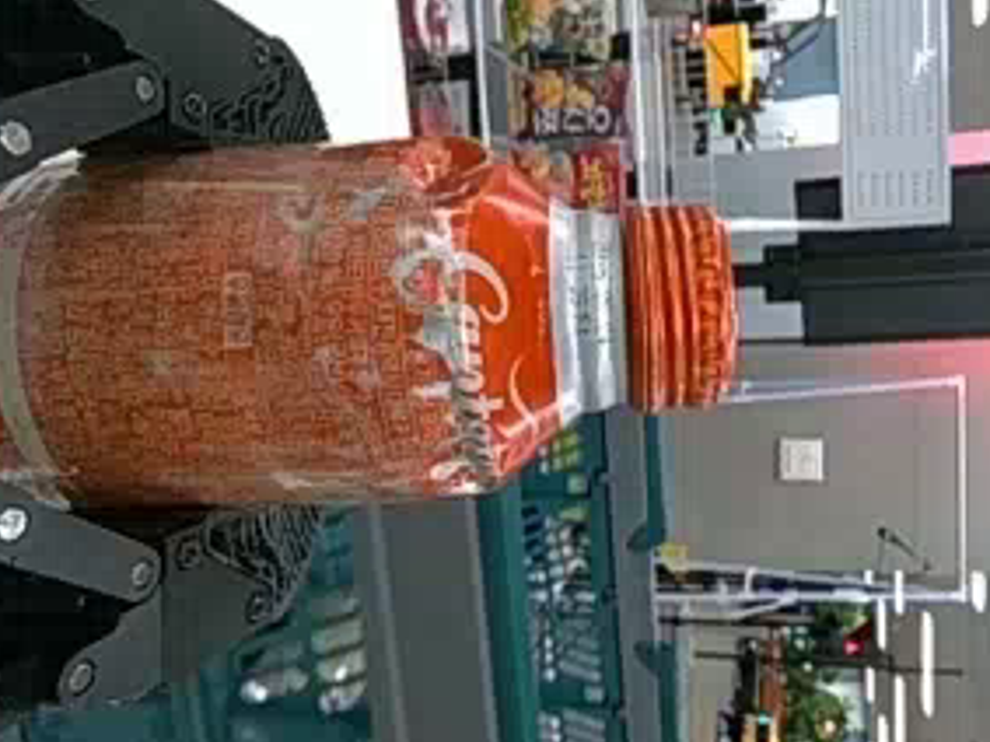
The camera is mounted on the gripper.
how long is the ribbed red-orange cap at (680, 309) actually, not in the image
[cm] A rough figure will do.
4 centimetres.
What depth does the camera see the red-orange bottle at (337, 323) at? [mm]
115 millimetres.
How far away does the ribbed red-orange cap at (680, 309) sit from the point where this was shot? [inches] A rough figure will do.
5 inches.
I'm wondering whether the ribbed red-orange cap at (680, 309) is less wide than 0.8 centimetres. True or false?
False.
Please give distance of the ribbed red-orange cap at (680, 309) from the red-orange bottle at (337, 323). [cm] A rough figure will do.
6 centimetres.
